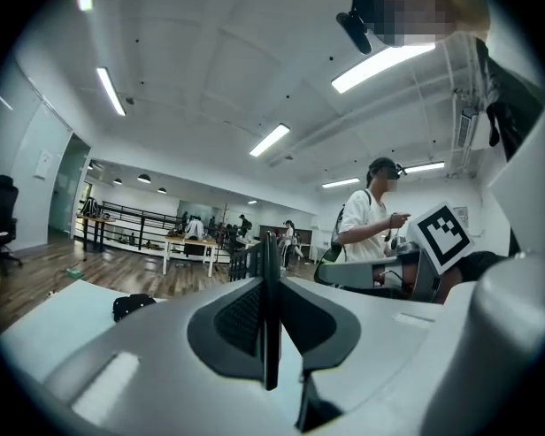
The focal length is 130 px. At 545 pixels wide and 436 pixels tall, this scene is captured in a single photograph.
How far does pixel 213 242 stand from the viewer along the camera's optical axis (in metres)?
2.621

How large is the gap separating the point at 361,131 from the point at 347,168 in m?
1.512

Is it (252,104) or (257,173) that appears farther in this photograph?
(257,173)

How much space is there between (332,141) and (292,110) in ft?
4.028

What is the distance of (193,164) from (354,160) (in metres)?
4.424

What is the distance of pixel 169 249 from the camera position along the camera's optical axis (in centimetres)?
275.2

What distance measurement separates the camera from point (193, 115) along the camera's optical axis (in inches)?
96.38

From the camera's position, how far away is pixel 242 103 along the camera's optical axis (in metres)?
2.179

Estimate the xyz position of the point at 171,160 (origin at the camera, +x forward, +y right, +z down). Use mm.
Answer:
(2760, -2602, -1459)

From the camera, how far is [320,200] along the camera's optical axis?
559.8 centimetres

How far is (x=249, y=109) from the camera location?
2.340 meters

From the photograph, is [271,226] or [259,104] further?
[271,226]

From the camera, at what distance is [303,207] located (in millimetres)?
5347

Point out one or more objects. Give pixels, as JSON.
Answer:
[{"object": "calculator", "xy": [270, 290]}]

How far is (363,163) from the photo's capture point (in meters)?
3.212

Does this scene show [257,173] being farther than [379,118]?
Yes

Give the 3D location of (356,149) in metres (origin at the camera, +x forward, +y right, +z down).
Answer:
(2.809, 2.141, -1.705)

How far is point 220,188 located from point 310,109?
3.005m
